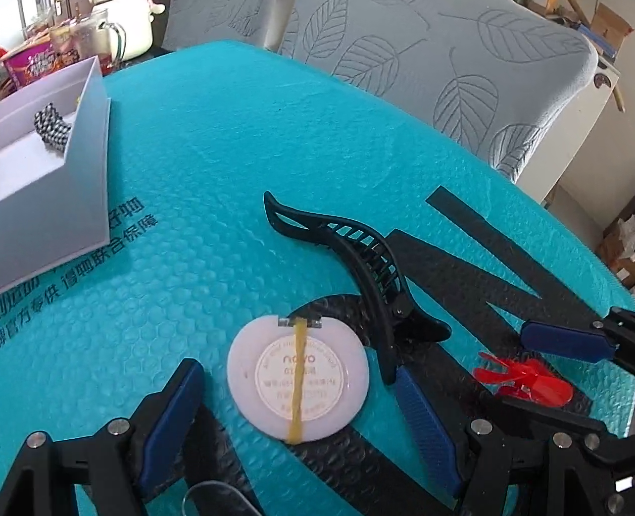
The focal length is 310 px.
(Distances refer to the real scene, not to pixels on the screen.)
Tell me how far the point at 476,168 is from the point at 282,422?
23.0 cm

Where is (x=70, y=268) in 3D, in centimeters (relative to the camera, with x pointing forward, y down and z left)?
(13.1, 0.3, 13.5)

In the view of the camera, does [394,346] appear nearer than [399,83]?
Yes

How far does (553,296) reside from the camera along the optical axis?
0.16 metres

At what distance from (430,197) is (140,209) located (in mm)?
184

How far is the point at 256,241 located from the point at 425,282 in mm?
91

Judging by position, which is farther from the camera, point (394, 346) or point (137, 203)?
point (137, 203)

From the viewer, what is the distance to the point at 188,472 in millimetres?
89

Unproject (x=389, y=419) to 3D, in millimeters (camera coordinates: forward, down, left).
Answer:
(114, 66, -31)

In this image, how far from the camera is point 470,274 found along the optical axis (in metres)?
0.17

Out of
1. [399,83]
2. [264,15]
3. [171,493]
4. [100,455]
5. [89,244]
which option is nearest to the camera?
[100,455]

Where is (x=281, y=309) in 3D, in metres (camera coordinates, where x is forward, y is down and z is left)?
(0.137, 0.023, 0.016)

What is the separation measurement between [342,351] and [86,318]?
0.400 ft

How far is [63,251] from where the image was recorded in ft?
0.42

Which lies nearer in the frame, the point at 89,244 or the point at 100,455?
the point at 100,455

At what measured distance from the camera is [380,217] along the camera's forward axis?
0.591ft

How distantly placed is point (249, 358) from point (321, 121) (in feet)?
0.64

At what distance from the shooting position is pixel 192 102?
0.24m

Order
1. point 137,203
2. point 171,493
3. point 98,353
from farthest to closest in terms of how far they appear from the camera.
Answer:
point 137,203 > point 98,353 > point 171,493

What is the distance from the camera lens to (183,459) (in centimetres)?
9.2

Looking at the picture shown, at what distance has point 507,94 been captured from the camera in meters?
0.29

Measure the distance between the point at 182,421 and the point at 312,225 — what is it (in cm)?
10.9

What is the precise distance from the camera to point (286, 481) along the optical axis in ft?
0.31
